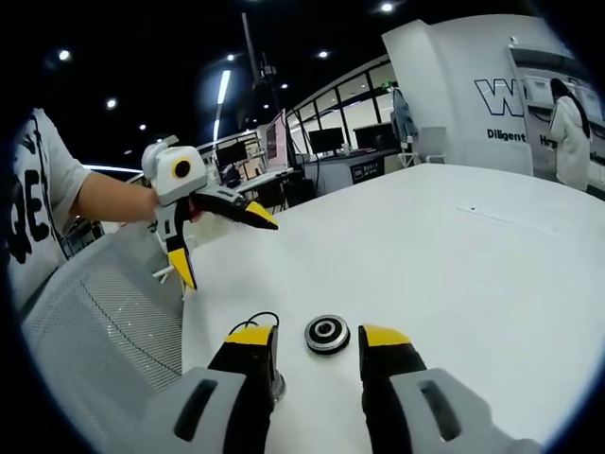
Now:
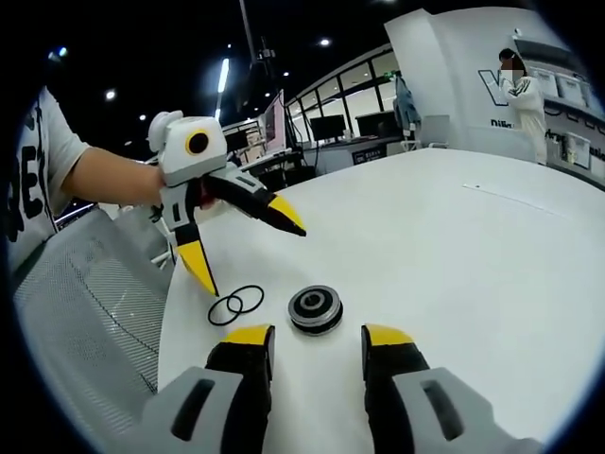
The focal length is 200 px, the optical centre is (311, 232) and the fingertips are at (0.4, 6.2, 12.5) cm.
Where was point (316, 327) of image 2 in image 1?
[327, 351]
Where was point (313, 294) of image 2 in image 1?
[325, 323]
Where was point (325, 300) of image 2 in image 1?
[336, 329]
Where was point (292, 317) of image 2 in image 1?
[307, 341]
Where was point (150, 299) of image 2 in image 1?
[151, 310]
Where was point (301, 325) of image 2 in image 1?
[314, 348]
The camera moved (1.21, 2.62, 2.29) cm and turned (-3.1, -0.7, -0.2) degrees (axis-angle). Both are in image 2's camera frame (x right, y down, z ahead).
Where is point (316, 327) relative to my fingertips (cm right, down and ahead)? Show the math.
In image 1: (327, 351)
Lens distortion: too large to triangulate
Estimated depth: about 13.5 cm
Right of the camera: about 0.3 cm
Down from the camera: about 7.0 cm
From the fingertips = (right, down, depth) - fingertips = (0.3, 7.0, 13.5) - (0.4, 6.2, 12.5) = (-0.1, 0.8, 1.0) cm
Between the fingers? maybe
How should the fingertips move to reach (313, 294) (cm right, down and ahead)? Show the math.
In image 1: (325, 323)
Lens distortion: too large to triangulate
Estimated depth: about 15.5 cm
Right of the camera: about 0.1 cm
Down from the camera: about 5.0 cm
From the fingertips = (right, down, depth) - fingertips = (0.1, 5.0, 15.5) - (0.4, 6.2, 12.5) = (-0.3, -1.2, 3.0) cm
Between the fingers? no
